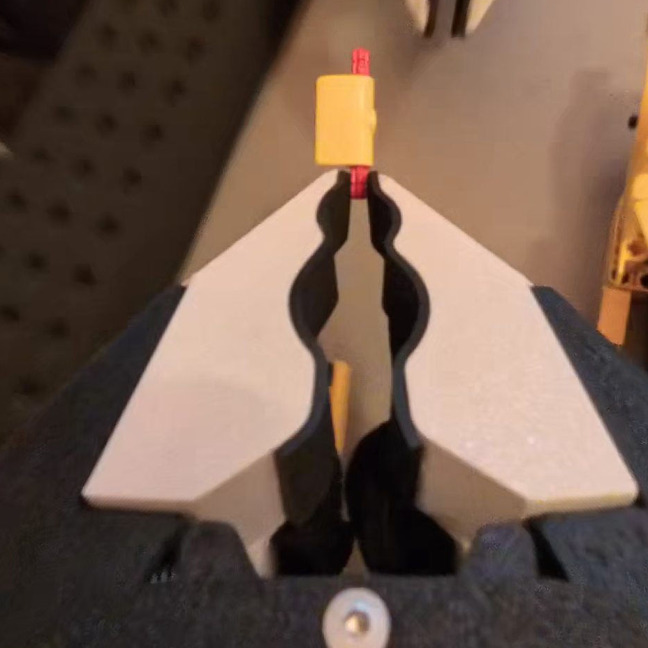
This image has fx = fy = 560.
Question: does the small yellow connector near (x=344, y=121) exceed 200 mm in distance from the camera
Reply YES or NO.
Answer: NO.

Question: Estimate how far from the lens the point at (x=456, y=482) is. Tell me briefly.
Answer: 70 mm.

Question: From where this photo was taken, how far away is the point at (x=493, y=410)? Tell me briefly.
Answer: Approximately 75 mm.

Question: Looking at this photo, what's the depth of the point at (x=318, y=438)? Tell me briefly.
Answer: It's roughly 76 mm from the lens.

